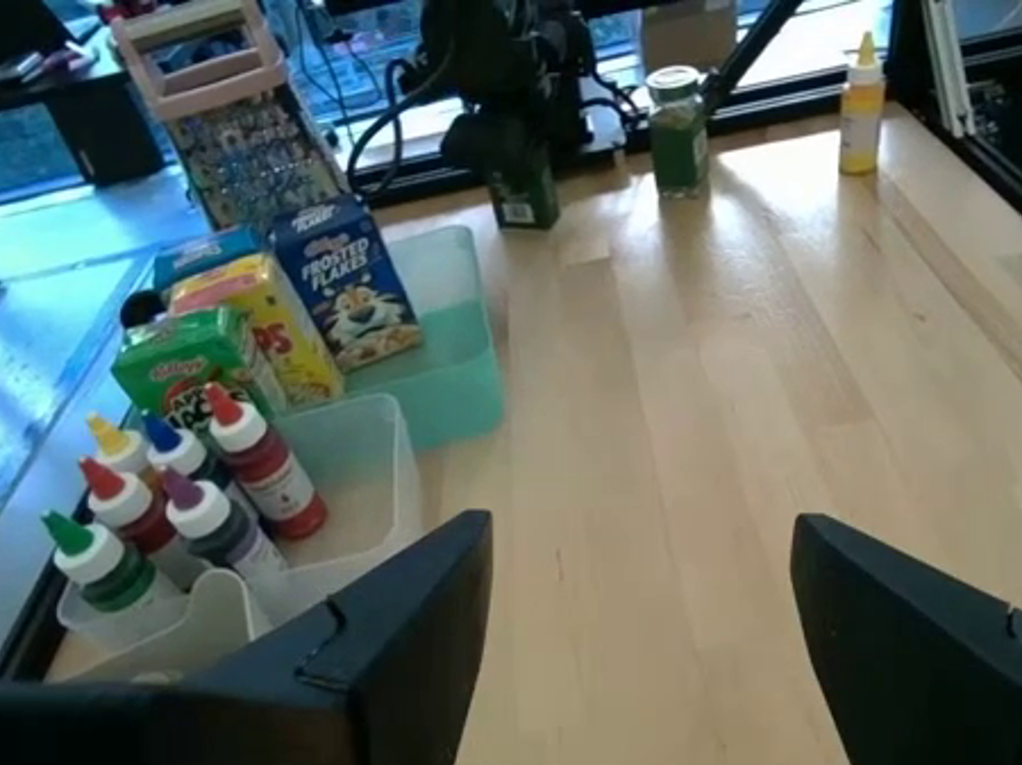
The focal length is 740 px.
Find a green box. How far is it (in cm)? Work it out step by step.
Position in the image: (189, 350)
Edge pixels: (182, 317), (207, 420)
Size in the image = √((207 − 182)² + (420 − 317)²) = 106 px
Actual size ≈ 6.7 cm
Depth = focal length × actual size ÷ size in the image = 740 × 6.7 ÷ 106 = 46.8 cm
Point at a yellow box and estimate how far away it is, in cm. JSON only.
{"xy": [244, 284], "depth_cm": 47.1}
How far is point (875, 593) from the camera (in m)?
0.081
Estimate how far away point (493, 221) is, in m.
0.731
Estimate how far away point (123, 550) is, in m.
0.380
